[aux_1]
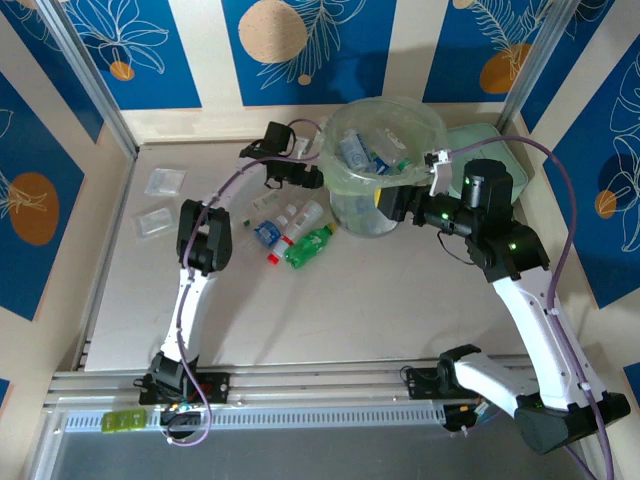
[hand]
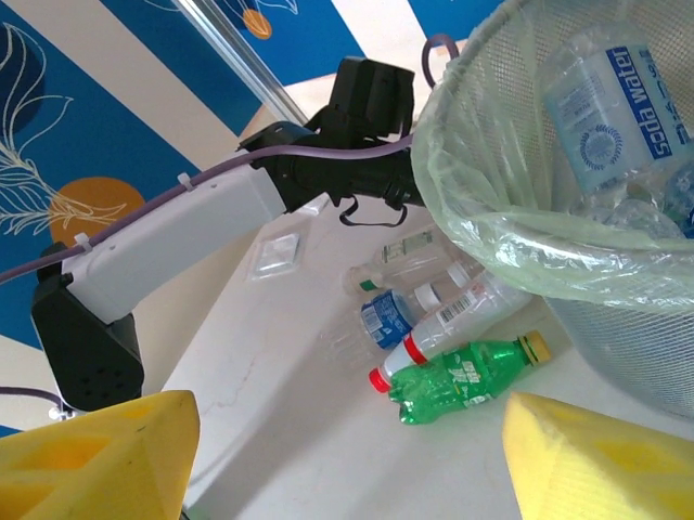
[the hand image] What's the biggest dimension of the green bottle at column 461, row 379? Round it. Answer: About 16 cm, I think.
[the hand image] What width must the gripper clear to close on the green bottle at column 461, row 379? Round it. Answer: About 6 cm across.
